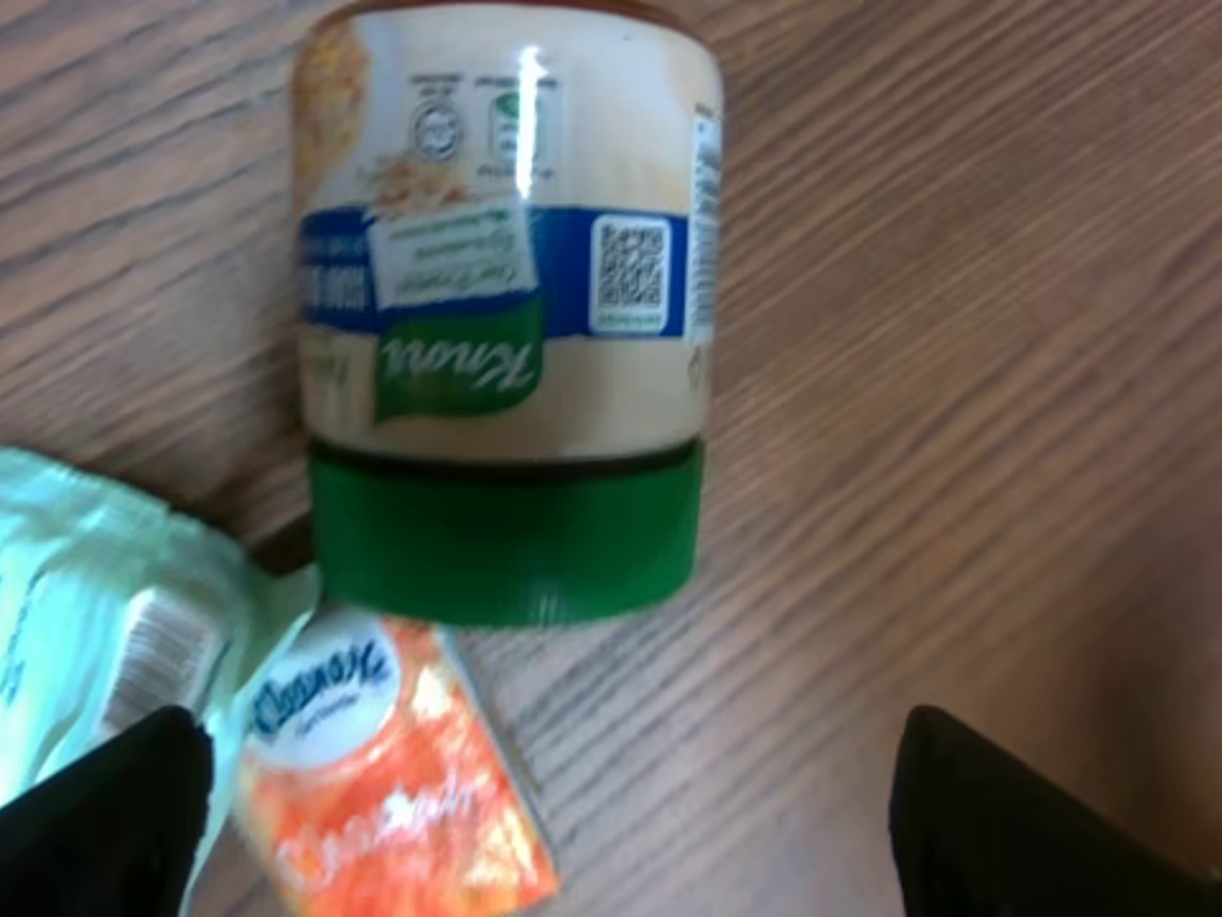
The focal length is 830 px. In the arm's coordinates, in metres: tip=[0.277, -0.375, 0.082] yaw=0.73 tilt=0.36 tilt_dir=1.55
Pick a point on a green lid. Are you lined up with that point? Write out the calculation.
Green lid: at (472, 548)
Going straight down, the gripper lands at: (434, 540)
Gap right in the picture ≈ -0.003 m
Gap up in the picture ≈ 0.018 m
Picture right, in the arm's axes = (cos(yaw), sin(yaw)) = (cos(0.73), sin(0.73)) = (0.745, 0.667)
Picture up, in the arm's axes = (-sin(yaw), cos(yaw)) = (-0.667, 0.745)
Move = gap right · picture right + gap up · picture up = -0.003 · (0.745, 0.667) + 0.018 · (-0.667, 0.745) = (-0.014, 0.011) m
Goal = tip + move = (0.277, -0.375) + (-0.014, 0.011) = (0.263, -0.364) m
Distance to move = √((-0.014)² + 0.011²) = 0.018 m
Lined up (within 0.02 m)? 0.018 < 0.02, so yes
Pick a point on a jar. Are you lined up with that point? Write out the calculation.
Jar: at (512, 123)
Going straight down, the gripper lands at: (434, 540)
Gap right in the picture ≈ 0.002 m
Gap up in the picture ≈ 0.072 m
Picture right, in the arm's axes = (cos(yaw), sin(yaw)) = (cos(0.73), sin(0.73)) = (0.745, 0.667)
Picture up, in the arm's axes = (-sin(yaw), cos(yaw)) = (-0.667, 0.745)
Move = gap right · picture right + gap up · picture up = 0.002 · (0.745, 0.667) + 0.072 · (-0.667, 0.745) = (-0.047, 0.055) m
Goal = tip + move = (0.277, -0.375) + (-0.047, 0.055) = (0.230, -0.320) m
Distance to move = √((-0.047)² + 0.055²) = 0.072 m
Lined up (within 0.02 m)? 0.072 ≥ 0.02, so no
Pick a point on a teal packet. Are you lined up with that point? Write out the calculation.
Teal packet: at (42, 610)
Going straight down, the gripper lands at: (434, 540)
Gap right in the picture ≈ -0.071 m
Gap up in the picture ≈ -0.003 m
Picture right, in the arm's axes = (cos(yaw), sin(yaw)) = (cos(0.73), sin(0.73)) = (0.745, 0.667)
Picture up, in the arm's axes = (-sin(yaw), cos(yaw)) = (-0.667, 0.745)
Move = gap right · picture right + gap up · picture up = -0.071 · (0.745, 0.667) + (-0.003) · (-0.667, 0.745) = (-0.051, -0.050) m
Goal = tip + move = (0.277, -0.375) + (-0.051, -0.050) = (0.226, -0.425) m
Distance to move = √((-0.051)² + (-0.050)²) = 0.071 m
Lined up (within 0.02 m)? 0.071 ≥ 0.02, so no
